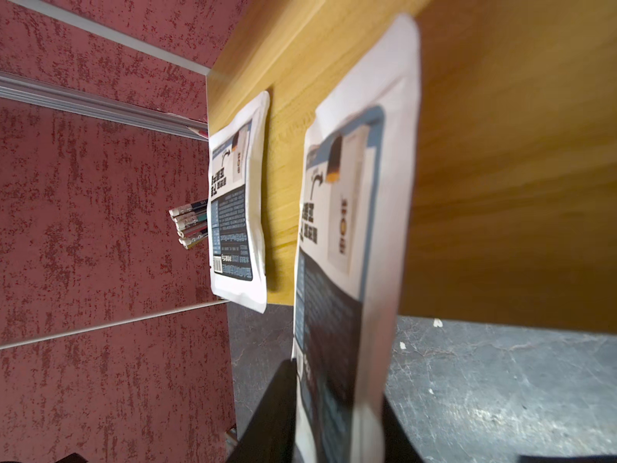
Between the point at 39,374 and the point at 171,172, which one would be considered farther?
the point at 171,172

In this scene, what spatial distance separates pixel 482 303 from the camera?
0.243 feet

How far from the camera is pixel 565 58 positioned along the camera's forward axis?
0.06 metres

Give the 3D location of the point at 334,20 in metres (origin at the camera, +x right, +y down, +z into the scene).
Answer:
(0.012, -0.092, 0.119)

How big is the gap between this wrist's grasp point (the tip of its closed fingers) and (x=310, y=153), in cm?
8.8

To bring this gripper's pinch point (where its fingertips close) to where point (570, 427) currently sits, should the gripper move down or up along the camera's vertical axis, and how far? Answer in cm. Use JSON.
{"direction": "down", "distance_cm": 7.7}

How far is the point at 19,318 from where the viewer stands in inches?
18.77

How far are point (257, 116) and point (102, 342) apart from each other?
1.960ft

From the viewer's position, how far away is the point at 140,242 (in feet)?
2.00

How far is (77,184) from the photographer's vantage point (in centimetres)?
56.2

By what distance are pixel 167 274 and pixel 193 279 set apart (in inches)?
2.39

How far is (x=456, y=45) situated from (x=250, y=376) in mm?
588

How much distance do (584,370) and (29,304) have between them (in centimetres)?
75.5

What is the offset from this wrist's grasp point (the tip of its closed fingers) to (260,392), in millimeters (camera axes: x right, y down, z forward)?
(-94, 236, 407)

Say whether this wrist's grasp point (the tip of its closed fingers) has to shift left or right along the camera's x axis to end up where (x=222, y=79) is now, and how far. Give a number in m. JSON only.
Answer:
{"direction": "left", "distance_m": 0.078}

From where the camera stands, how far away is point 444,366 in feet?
0.78

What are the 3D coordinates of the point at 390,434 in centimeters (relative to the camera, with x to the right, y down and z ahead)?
(2.0, 4.7, 6.4)

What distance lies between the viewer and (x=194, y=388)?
61.7cm

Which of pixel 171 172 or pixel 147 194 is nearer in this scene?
pixel 147 194

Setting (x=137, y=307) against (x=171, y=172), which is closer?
(x=137, y=307)

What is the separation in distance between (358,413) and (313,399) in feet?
0.07

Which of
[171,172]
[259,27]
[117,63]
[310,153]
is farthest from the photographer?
[171,172]

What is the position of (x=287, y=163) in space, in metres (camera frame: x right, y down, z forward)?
(-0.012, -0.037, 0.149)

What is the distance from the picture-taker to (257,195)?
6.36 inches

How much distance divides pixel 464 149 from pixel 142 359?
0.69m

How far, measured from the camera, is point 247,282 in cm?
16.5

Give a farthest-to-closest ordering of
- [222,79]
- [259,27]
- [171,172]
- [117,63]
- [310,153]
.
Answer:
[171,172] > [117,63] > [222,79] > [259,27] > [310,153]
